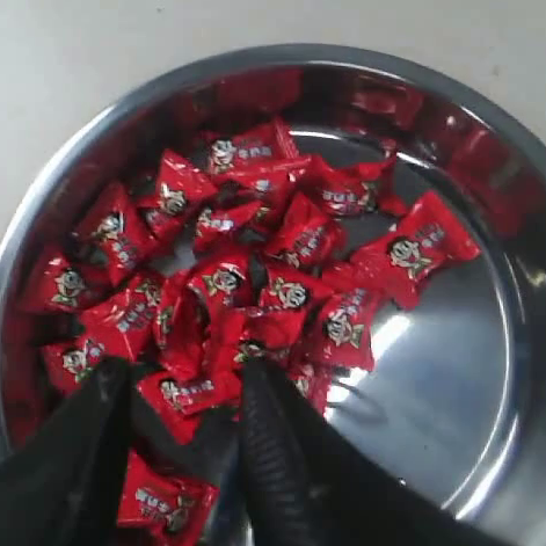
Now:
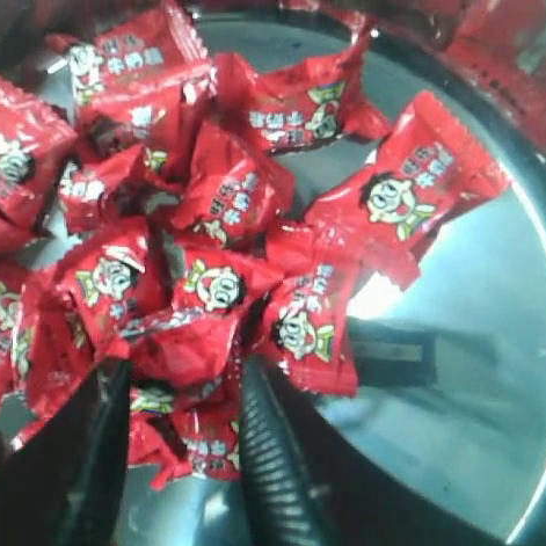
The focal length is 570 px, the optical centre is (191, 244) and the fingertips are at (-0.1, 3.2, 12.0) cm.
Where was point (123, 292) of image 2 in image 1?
[231, 290]
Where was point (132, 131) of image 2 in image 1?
[254, 193]
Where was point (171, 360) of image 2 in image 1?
[262, 333]
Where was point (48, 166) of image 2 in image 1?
[196, 208]
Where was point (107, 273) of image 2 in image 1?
[221, 277]
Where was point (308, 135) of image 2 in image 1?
[358, 208]
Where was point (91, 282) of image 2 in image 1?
[211, 282]
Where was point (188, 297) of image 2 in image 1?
[270, 299]
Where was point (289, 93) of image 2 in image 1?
[350, 182]
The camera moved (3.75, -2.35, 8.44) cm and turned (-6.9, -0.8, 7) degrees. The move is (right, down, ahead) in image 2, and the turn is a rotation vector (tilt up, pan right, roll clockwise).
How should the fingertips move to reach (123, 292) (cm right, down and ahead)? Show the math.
Same point in image 1: (231, 290)
Lens distortion: small
Corrected for the turn = (231, 290) rotated by (6.9, 0.8, -7) degrees = (240, 216)
Shift in x = 240 - 123 = 117 px
Pixels from centre = 240 - 191 = 49 px
Depth = (focal length * move right - pixels from centre * move ahead) / shift = (570 * 3.75 - 49 * 8.44) / 117 = (2137.5 - 413.56) / 117 = 1723.94 / 117 = 14.7 cm
Right of the camera = (x - centre x) * depth / focal length = (123 - 191) * 14.7 / 570 = -1.8 cm
Down from the camera = (y - centre y) * depth / focal length = (292 - 244) * 14.7 / 570 = 1.2 cm
Offset = (right, down, depth) - fingertips = (-1.8, 1.2, 14.7) - (-0.1, 3.2, 12.0) = (-1.7, -2.0, 2.7) cm
Would closing now pinch that exact spot? no
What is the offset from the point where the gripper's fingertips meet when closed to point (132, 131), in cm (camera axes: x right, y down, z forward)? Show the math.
Same point in image 1: (254, 193)
Lens distortion: small
Corrected for the turn = (254, 193) rotated by (6.9, 0.8, -7) degrees = (252, 115)
Shift in x = 252 - 132 = 120 px
Pixels from centre = 252 - 191 = 61 px
Depth = (focal length * move right - pixels from centre * move ahead) / shift = (570 * 3.75 - 61 * 8.44) / 120 = (2137.5 - 514.84) / 120 = 1622.66 / 120 = 13.5 cm
Right of the camera = (x - centre x) * depth / focal length = (132 - 191) * 13.5 / 570 = -1.4 cm
Down from the camera = (y - centre y) * depth / focal length = (131 - 244) * 13.5 / 570 = -2.7 cm
Offset = (right, down, depth) - fingertips = (-1.4, -2.7, 13.5) - (-0.1, 3.2, 12.0) = (-1.3, -5.9, 1.5) cm
Would closing now pinch that exact spot? no
